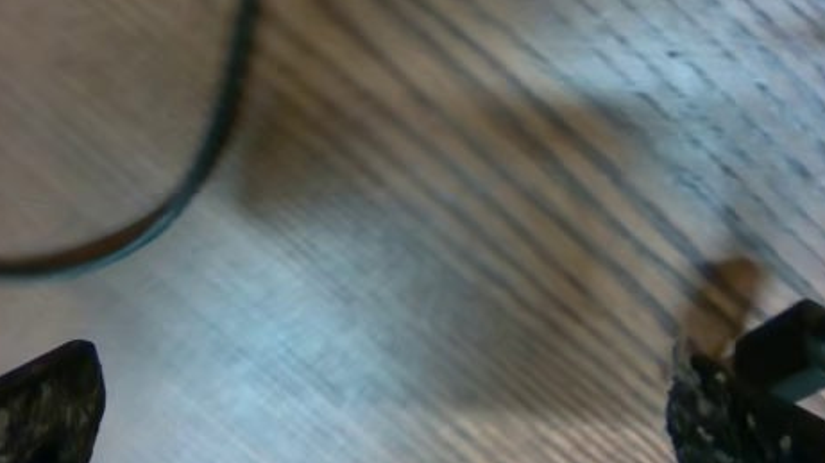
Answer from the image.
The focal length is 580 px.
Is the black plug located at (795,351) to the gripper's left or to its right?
I'm going with right.
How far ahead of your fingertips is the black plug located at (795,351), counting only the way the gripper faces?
0.7 centimetres in the pointing direction.
